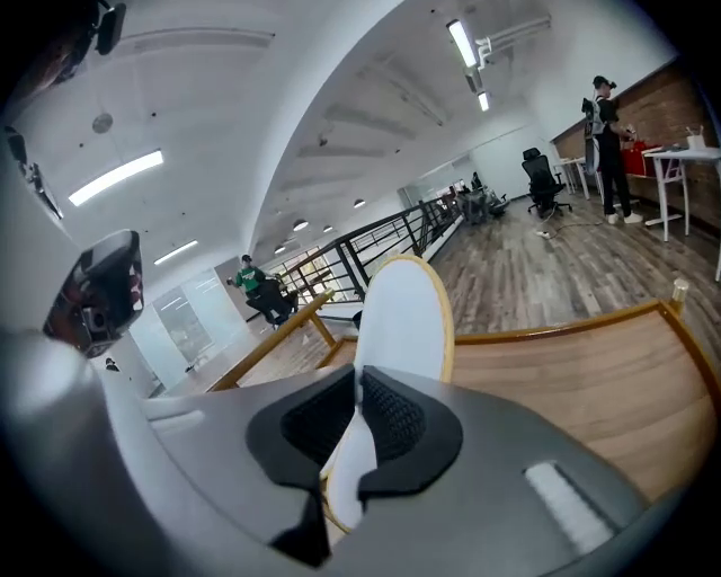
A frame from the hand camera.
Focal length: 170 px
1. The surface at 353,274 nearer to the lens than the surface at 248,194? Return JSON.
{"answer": true}
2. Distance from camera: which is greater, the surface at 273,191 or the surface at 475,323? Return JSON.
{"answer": "surface at 273,191"}
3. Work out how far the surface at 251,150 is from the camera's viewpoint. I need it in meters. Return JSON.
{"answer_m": 1.88}
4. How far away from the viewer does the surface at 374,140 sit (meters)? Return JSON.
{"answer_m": 4.10}
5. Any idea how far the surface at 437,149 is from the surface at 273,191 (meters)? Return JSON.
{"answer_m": 5.50}
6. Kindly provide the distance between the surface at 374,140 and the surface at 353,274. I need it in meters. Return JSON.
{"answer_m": 4.61}
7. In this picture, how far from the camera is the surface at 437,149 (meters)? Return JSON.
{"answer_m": 4.57}
